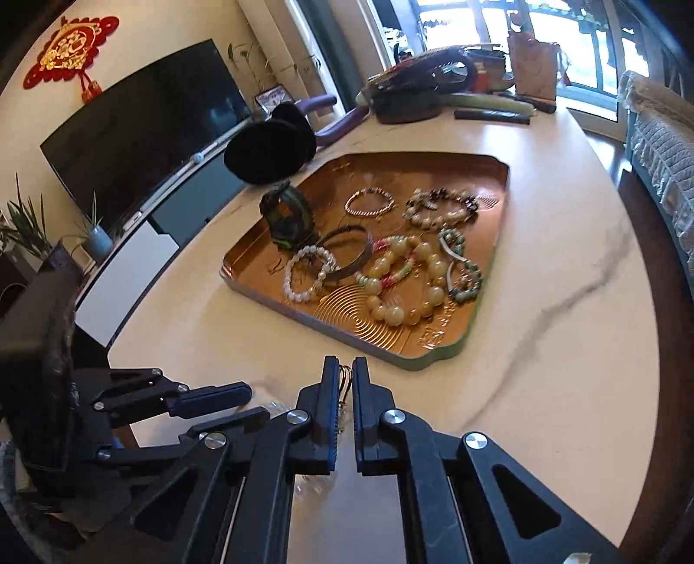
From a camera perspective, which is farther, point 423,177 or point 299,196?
point 423,177

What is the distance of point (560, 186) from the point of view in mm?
207

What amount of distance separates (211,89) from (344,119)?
120.8 centimetres

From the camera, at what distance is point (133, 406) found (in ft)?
0.381

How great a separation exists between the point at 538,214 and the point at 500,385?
6.68 inches

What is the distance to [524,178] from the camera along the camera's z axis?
0.231m

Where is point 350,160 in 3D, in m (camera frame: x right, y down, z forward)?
(0.008, -0.197, 0.356)

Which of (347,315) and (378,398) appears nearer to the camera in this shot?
(378,398)

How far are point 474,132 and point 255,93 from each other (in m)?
1.574

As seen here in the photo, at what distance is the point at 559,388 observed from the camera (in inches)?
4.36

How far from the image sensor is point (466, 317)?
0.531 feet

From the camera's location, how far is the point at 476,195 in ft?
0.769

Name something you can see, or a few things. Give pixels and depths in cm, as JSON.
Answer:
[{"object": "white bench", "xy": [564, 347], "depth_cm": 12.3}, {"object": "television", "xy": [143, 148], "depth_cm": 86.8}, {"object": "copper tray", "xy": [486, 278], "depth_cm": 16.7}]

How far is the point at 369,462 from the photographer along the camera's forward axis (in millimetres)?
66

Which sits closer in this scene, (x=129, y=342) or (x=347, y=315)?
(x=347, y=315)

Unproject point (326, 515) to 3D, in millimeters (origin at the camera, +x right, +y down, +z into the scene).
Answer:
(-11, 123, 112)

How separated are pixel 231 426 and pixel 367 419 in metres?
0.100

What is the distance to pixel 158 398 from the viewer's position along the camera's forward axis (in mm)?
131
